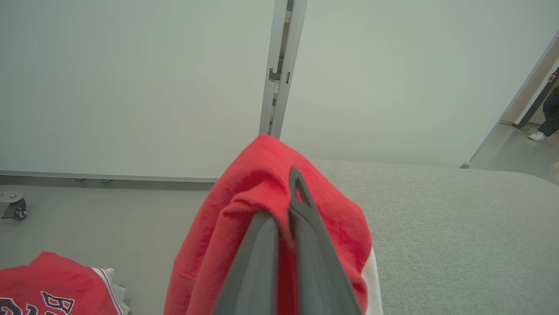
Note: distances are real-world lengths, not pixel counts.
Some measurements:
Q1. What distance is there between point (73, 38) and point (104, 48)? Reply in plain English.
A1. The estimated distance from point (104, 48) to point (73, 38) is 7.4 cm.

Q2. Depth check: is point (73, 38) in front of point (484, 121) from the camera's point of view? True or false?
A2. True

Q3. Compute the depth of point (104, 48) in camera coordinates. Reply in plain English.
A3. Judging by eye, point (104, 48) is 55.1 cm from the camera.

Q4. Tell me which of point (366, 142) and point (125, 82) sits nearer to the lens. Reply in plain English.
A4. Between point (366, 142) and point (125, 82), the one more in the foreground is point (125, 82).

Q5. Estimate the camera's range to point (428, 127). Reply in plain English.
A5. Point (428, 127) sits 87.6 cm from the camera.

